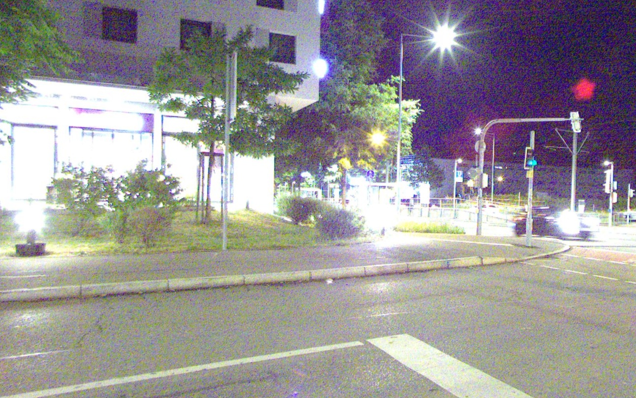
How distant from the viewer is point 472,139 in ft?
71.0

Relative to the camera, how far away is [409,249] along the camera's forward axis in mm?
10343

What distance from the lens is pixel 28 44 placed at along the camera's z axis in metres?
8.25

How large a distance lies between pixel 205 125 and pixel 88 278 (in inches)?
289

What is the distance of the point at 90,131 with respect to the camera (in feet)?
65.5

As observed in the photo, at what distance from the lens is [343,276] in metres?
8.17

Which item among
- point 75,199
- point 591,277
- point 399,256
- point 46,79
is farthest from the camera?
point 46,79

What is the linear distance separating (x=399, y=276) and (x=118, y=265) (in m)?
4.42

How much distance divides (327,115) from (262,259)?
24.9m

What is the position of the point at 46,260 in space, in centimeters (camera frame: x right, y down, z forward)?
(-415, 91, 802)

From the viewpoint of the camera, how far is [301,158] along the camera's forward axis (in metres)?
41.7

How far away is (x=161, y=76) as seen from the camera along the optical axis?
14.2 metres

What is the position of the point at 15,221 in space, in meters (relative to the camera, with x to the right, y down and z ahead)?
(-7.36, 0.53, 12.82)

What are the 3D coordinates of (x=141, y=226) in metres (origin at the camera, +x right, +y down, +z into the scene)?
(-3.33, 0.50, 9.71)

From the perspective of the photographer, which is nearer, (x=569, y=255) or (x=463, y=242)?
(x=569, y=255)

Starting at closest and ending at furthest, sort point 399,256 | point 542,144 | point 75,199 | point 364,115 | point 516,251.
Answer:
point 399,256 < point 75,199 < point 516,251 < point 364,115 < point 542,144

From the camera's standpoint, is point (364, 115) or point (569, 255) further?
point (364, 115)

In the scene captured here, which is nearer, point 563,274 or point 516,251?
point 563,274

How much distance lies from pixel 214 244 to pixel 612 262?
873cm

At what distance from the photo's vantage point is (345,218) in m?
12.4

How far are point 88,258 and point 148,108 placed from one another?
43.2ft

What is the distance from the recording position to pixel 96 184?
1160 centimetres

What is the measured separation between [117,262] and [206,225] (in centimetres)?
554
